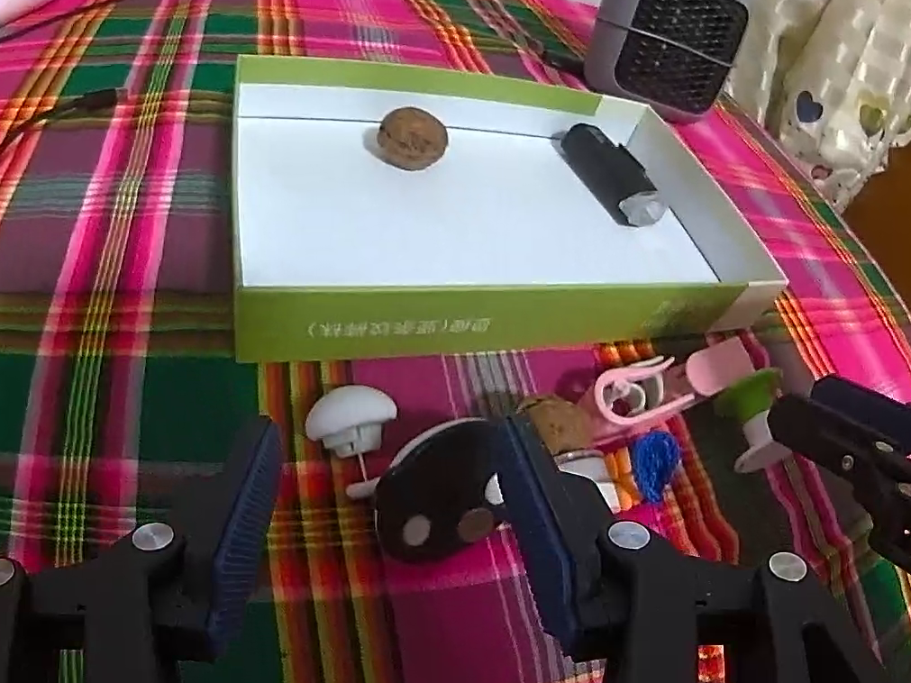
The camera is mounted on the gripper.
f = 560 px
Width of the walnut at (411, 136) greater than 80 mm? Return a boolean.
False
